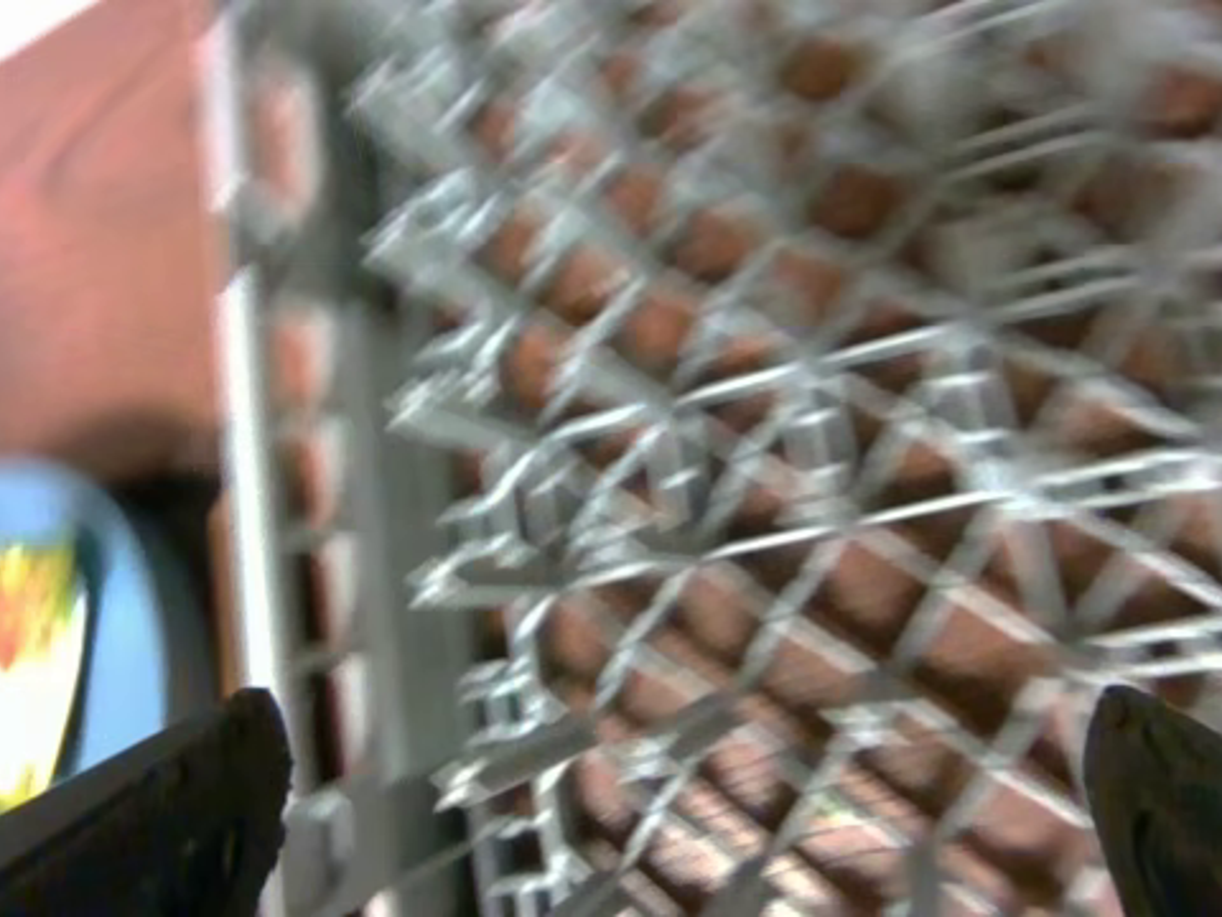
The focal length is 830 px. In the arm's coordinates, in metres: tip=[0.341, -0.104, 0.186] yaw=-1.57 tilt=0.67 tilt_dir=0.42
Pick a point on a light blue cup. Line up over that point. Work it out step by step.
Light blue cup: pixel (6, 500)
Spot straight below the gripper: (848, 658)
Offset right in the picture: about -0.362 m
Offset up in the picture: about 0.060 m
Picture right, in the arm's axes = (cos(yaw), sin(yaw)) = (cos(-1.57), sin(-1.57)) = (0.001, -1.000)
Picture up, in the arm's axes = (-sin(yaw), cos(yaw)) = (1.000, 0.001)
Move = offset right * picture right + offset up * picture up = -0.362 * (0.001, -1.000) + 0.060 * (1.000, 0.001) = (0.060, 0.362) m
Target = tip + move = (0.341, -0.104) + (0.060, 0.362) = (0.401, 0.258) m
Distance to move = sqrt(0.060^2 + 0.362^2) = 0.367 m
Lined up before the move (within 0.02 m)? 0.367 >= 0.02, so no
